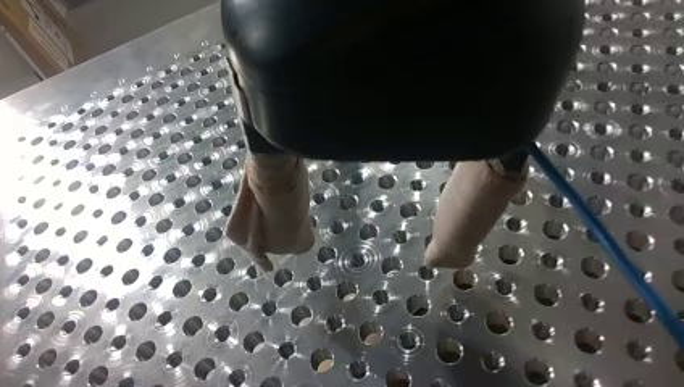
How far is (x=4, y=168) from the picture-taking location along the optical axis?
0.292 metres

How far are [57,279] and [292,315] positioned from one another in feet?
0.391

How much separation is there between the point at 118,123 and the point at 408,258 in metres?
0.204

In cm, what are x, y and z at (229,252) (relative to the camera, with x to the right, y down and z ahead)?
(-5.1, 1.9, 21.4)

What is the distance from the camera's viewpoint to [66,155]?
28.6 centimetres

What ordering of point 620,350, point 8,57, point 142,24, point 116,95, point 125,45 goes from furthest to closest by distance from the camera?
1. point 142,24
2. point 8,57
3. point 125,45
4. point 116,95
5. point 620,350

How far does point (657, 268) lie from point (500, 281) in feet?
0.170

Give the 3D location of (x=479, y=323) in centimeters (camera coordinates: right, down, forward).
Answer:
(4.6, 4.0, 17.0)

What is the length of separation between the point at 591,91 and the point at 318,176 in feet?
0.432

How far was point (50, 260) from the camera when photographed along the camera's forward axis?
0.772 feet

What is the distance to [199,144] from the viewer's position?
26.6cm

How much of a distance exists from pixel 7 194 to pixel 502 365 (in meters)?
0.274

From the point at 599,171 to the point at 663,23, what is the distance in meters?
0.107

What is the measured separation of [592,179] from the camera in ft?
0.644

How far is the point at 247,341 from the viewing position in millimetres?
186

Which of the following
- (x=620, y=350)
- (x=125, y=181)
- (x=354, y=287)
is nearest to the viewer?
(x=620, y=350)

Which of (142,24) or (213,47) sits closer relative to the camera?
(213,47)

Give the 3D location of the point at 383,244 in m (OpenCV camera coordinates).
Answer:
(0.014, 0.014, 0.199)

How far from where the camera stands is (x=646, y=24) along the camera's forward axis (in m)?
0.246

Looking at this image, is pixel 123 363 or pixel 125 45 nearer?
pixel 123 363

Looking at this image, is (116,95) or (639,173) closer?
(639,173)

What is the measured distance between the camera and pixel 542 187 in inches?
7.83

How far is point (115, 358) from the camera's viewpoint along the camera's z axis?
0.635 ft
